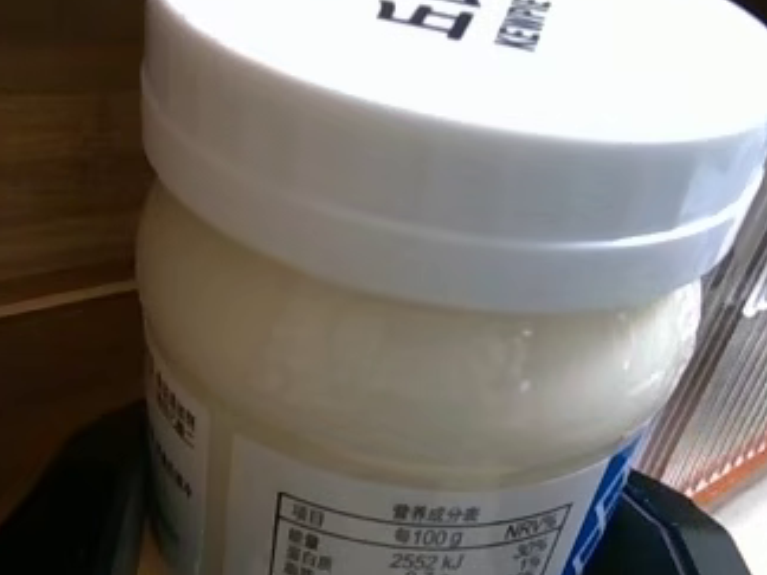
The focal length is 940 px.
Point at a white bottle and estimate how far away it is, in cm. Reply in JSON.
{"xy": [455, 152], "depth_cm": 5.7}
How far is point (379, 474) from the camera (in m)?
0.072
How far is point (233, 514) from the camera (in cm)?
8.1
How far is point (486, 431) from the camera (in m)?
0.069
